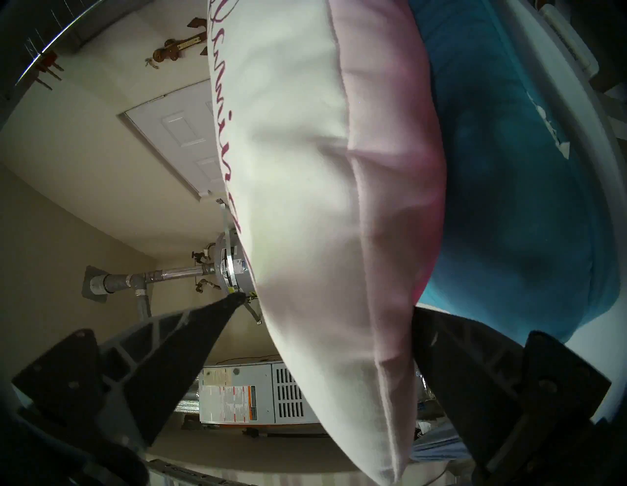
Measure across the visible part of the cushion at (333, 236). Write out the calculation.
Real size ≈ 9.2 cm
Edge pixels: (245, 248), (442, 223)
Apparent size = √((442 - 245)² + (248 - 223)²) = 199 px
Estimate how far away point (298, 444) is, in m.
1.499
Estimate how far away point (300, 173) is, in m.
0.087
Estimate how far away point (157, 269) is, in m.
2.584
